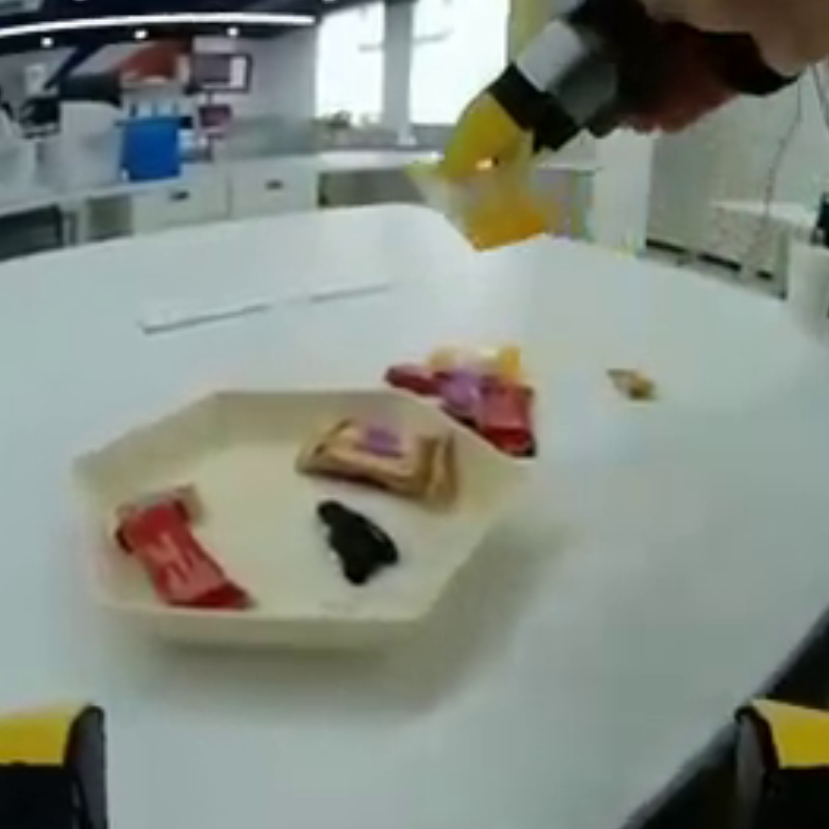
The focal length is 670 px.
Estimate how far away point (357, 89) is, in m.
5.081
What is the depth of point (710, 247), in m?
4.473
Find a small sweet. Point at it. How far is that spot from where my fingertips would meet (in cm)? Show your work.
Where the fingertips would meet: pixel (405, 684), depth ≈ 12.4 cm
Small sweet: pixel (411, 464), depth ≈ 33.8 cm
Forward = object depth - fingertip depth = 33.8 - 12.4 = 21.4 cm
Right of the fingertips ≈ -0.1 cm
Down from the fingertips ≈ -3.2 cm
Total distance = √(forward² + right² + down²) = √(21.4² + (-0.1)² + (-3.2)²) = 21.6 cm
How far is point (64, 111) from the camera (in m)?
2.045
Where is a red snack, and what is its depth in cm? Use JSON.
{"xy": [152, 534], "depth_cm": 27.4}
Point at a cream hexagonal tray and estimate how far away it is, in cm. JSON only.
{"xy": [228, 446], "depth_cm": 37.3}
